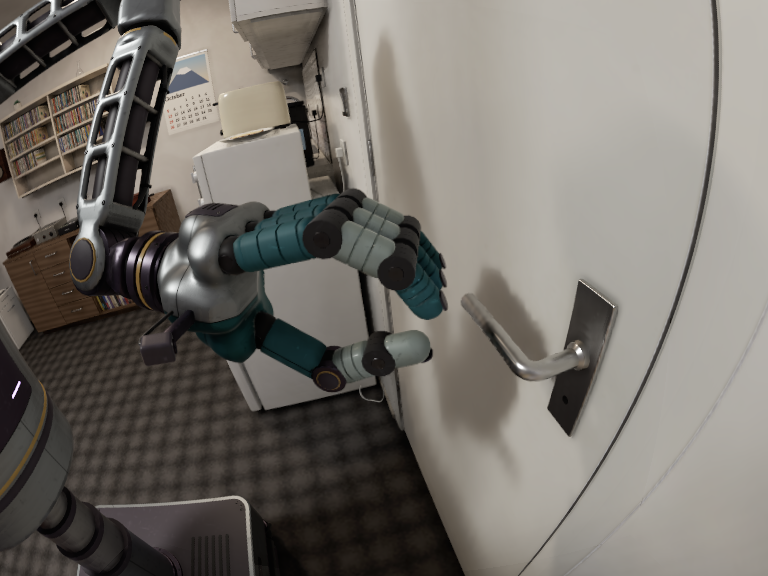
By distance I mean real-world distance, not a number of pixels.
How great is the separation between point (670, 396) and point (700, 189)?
117 mm

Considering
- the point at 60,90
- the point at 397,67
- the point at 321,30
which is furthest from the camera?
the point at 60,90

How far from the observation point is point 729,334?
0.386 feet

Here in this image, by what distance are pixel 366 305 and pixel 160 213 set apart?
5.820ft

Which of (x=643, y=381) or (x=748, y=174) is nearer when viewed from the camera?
(x=748, y=174)

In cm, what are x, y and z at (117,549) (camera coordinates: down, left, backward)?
(57.5, 58.6, -50.2)

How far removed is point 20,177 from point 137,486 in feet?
9.146

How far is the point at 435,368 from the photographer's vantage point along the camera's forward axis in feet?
2.403

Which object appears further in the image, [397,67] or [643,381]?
[397,67]

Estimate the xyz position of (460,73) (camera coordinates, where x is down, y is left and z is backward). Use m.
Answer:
(-0.233, -0.083, -0.344)

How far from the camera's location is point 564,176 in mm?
242

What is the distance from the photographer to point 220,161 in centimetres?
102.4

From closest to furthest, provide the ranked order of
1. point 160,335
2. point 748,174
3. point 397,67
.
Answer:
point 748,174, point 160,335, point 397,67

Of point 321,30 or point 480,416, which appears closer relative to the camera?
point 480,416

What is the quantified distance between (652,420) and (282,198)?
45.24 inches

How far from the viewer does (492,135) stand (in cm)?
32.4

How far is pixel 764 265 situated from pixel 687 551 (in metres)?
0.186

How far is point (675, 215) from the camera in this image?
15.4cm

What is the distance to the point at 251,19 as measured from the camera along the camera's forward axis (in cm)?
84.0

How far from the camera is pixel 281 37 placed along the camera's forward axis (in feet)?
3.854

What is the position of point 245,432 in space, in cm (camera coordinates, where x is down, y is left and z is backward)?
(63.4, 60.7, -143.9)

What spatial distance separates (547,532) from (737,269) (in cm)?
40.0

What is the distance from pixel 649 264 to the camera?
181 millimetres
